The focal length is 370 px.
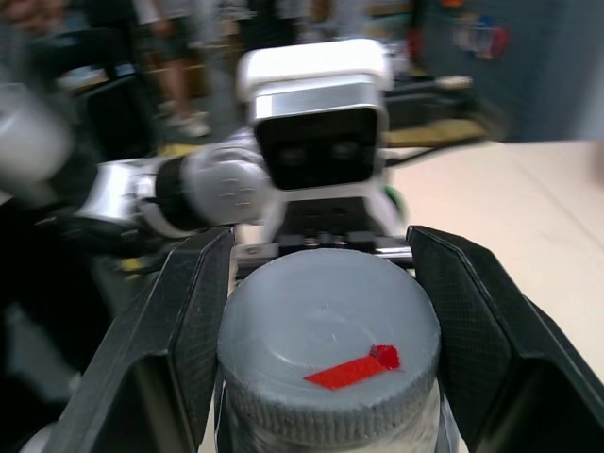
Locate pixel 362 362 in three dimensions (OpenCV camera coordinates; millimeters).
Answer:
(12, 26, 70)

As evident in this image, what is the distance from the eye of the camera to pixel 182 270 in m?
0.07

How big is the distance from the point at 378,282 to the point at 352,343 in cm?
1.9

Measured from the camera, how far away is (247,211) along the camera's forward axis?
0.887 feet

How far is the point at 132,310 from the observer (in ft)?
0.20

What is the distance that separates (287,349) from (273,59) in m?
0.09

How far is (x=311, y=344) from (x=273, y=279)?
0.073 ft

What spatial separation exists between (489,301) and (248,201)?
21.3 cm

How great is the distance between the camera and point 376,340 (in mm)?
74

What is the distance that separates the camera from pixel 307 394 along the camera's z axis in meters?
0.07

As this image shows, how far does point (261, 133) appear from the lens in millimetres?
121

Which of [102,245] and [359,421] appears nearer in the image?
[359,421]

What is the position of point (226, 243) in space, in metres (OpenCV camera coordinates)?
(-0.018, 0.004, 0.092)

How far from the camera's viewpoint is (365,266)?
0.09 m

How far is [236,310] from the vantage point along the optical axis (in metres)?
0.09

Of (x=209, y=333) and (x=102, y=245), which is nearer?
(x=209, y=333)

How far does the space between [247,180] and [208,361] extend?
18.9 cm

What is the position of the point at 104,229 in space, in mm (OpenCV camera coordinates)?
(-148, 3, 280)

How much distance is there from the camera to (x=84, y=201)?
0.28 m

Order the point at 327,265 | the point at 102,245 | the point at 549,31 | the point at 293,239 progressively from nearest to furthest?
the point at 327,265 → the point at 293,239 → the point at 102,245 → the point at 549,31

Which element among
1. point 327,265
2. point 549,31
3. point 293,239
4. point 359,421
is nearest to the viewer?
point 359,421

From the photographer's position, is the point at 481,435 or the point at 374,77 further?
the point at 374,77

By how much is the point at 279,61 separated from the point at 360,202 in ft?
0.21
